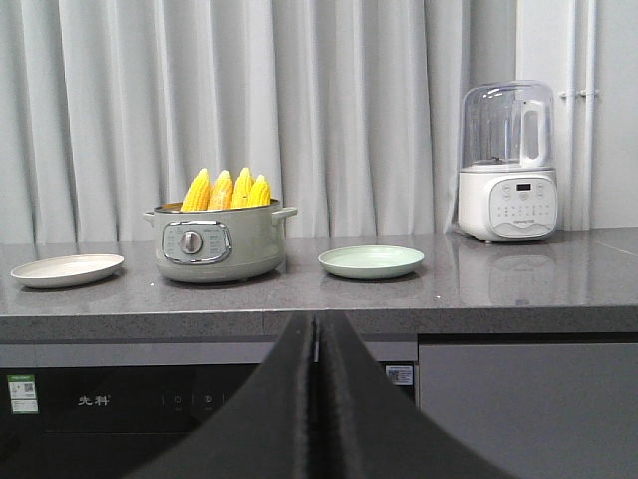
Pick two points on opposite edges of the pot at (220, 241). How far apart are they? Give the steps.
True size ~ 22.8 cm
Opposite edges: (155, 244), (283, 239)
Size in the image = sqrt((283 - 155)**2 + (244 - 239)**2) = 128 px
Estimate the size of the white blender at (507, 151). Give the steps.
True size ~ 35.7 cm
Opposite edges: (507, 82), (507, 240)
Size in the image = 240 - 82 = 158 px
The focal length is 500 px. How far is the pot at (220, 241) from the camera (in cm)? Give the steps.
Depth = focal length * true size / size in the image = 500 * 22.8 / 128 = 89.1 cm
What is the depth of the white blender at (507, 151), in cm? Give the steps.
Depth = focal length * true size / size in the image = 500 * 35.7 / 158 = 113.0 cm
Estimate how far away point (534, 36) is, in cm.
126.6
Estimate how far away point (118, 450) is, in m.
0.80
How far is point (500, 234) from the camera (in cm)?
111.9
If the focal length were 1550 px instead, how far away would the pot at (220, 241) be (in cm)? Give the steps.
Depth = focal length * true size / size in the image = 1550 * 22.8 / 128 = 276.1 cm
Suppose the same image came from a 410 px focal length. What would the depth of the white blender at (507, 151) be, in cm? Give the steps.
Depth = focal length * true size / size in the image = 410 * 35.7 / 158 = 92.6 cm
